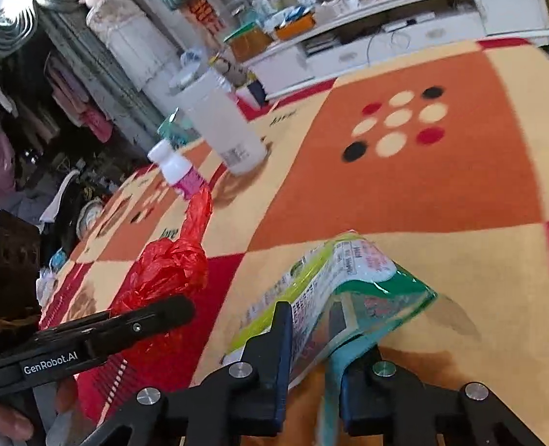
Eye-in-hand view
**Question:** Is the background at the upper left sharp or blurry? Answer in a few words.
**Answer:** Somewhat blurry

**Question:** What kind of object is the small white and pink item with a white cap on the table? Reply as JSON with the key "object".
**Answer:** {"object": "bottle"}

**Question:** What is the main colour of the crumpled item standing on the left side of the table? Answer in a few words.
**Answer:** Red

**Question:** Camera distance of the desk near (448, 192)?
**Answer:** 7.9 inches

